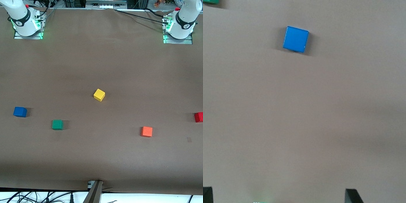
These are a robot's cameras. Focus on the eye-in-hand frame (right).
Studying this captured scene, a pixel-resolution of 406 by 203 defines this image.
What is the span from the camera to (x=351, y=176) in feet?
2.222

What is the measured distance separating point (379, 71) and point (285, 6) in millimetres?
285

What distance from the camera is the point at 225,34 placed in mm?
567

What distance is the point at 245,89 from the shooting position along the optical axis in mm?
607

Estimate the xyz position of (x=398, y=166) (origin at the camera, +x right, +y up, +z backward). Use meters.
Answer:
(0.277, -0.192, -0.664)

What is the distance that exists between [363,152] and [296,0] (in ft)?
1.473

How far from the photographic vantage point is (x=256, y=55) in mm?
580

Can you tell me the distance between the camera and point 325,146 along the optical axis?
0.650 meters

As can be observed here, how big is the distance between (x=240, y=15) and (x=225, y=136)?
335 millimetres

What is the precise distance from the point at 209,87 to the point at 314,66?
0.956 ft

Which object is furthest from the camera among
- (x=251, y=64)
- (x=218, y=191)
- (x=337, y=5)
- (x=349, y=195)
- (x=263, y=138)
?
(x=218, y=191)

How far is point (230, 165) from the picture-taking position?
0.676 m

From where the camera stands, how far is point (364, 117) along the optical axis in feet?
2.044

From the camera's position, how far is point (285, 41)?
51.9 cm

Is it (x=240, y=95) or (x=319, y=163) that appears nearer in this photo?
(x=240, y=95)

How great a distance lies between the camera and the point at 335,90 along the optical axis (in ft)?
1.978

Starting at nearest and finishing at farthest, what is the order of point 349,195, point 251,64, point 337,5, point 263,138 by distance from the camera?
1. point 349,195
2. point 337,5
3. point 251,64
4. point 263,138

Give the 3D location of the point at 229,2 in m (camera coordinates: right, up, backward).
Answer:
(-0.181, 0.241, -0.545)

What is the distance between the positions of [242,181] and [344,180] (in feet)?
1.047

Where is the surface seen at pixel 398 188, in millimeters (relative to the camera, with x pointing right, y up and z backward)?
(288, -269, -686)

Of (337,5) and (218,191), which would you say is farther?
(218,191)

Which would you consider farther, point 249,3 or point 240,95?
point 240,95

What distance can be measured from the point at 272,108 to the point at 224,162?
9.36 inches
